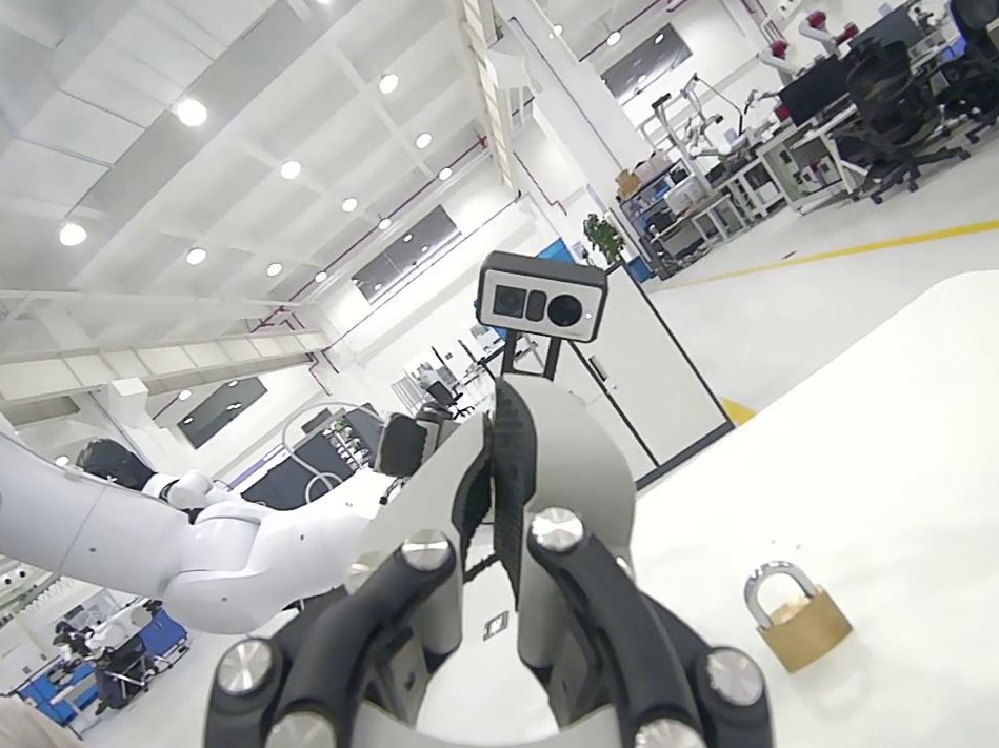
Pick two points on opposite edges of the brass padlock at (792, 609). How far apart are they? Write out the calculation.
Actual span ≈ 4.4 cm
Opposite edges: (760, 633), (823, 587)
Span in pixels = √((823 - 760)² + (633 - 587)²) = 78 px
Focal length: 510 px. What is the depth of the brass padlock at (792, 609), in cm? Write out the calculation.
Depth = focal length × actual span / span in pixels = 510 × 4.4 / 78 = 28.8 cm
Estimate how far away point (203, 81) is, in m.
3.29
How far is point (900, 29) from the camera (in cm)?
366.7
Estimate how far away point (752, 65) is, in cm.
563.1
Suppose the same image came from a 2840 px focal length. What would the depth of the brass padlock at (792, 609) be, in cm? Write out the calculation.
Depth = focal length × actual span / span in pixels = 2840 × 4.4 / 78 = 160.2 cm
